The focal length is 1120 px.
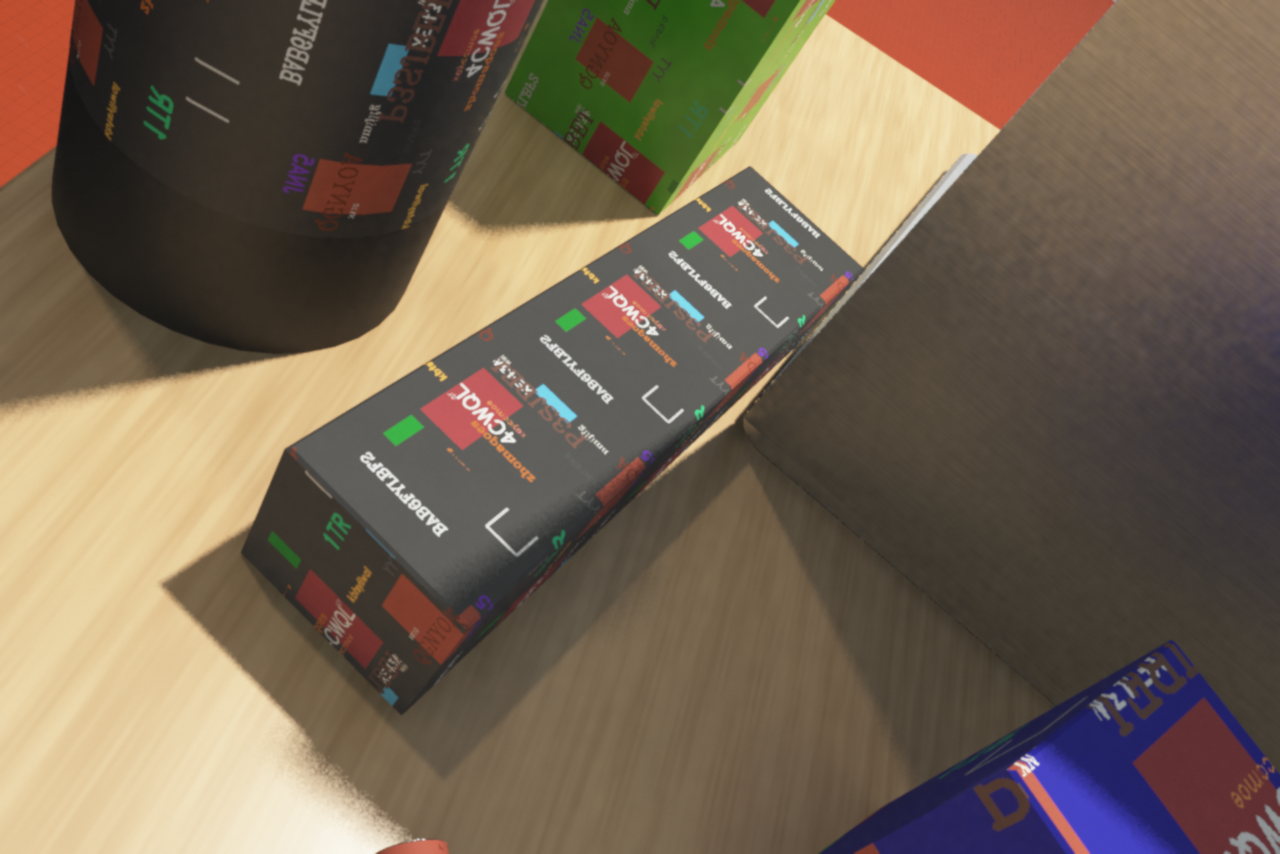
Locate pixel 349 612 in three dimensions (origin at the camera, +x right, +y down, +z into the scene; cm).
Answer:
(-5.7, 3.6, 21.8)

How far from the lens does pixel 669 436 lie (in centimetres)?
25.3

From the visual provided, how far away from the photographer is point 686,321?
0.920 feet

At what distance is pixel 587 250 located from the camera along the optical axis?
34.4 cm

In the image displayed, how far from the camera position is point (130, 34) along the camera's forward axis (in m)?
0.21

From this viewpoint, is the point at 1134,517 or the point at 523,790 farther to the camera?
the point at 1134,517

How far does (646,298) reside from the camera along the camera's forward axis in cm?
27.9

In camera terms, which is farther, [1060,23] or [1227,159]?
[1060,23]

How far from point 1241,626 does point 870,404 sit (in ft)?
0.32

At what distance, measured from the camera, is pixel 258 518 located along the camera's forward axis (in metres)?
0.22

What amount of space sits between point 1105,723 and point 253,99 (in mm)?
187

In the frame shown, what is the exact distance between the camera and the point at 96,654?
8.09 inches

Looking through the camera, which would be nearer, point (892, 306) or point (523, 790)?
point (523, 790)

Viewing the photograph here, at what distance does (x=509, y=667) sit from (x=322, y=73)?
0.13 metres

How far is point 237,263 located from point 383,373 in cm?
4.9

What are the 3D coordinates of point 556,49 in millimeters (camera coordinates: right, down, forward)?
(-27, -120, 355)

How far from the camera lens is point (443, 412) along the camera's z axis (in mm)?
226
